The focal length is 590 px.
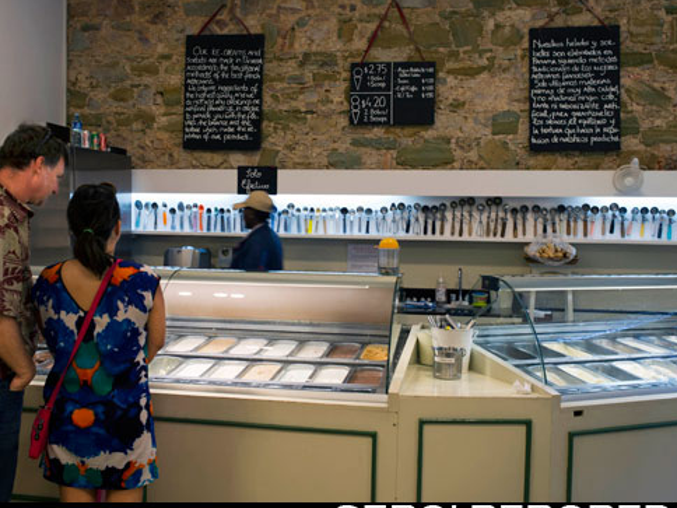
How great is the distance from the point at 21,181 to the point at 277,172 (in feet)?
11.3

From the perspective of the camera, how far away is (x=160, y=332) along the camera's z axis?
78.7 inches

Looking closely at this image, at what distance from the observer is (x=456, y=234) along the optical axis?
17.4 feet

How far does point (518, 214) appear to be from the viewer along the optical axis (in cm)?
527

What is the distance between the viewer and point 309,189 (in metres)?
5.25

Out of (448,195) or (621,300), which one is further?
(448,195)

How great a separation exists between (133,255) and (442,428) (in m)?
4.33

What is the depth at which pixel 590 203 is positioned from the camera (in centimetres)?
531

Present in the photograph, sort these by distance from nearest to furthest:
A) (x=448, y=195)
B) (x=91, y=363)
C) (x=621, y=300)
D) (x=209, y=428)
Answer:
(x=91, y=363) < (x=209, y=428) < (x=621, y=300) < (x=448, y=195)

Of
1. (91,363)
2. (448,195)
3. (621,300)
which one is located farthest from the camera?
(448,195)

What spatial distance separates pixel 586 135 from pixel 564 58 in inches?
28.5

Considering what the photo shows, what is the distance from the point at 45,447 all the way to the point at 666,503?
7.80 feet

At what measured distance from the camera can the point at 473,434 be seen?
2266 millimetres

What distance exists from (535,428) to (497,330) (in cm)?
66

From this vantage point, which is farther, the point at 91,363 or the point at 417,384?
the point at 417,384

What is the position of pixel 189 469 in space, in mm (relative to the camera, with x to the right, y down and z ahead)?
(-597, 863, 2362)

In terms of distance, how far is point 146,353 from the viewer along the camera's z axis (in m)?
2.03

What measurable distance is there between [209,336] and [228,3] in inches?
159

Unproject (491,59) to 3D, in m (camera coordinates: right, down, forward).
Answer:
(1.41, -1.79, 5.47)

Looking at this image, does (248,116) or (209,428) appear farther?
(248,116)

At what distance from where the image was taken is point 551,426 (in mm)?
2274

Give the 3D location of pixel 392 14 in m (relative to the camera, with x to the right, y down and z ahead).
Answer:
(0.50, -2.24, 5.56)

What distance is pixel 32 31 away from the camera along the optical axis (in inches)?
208
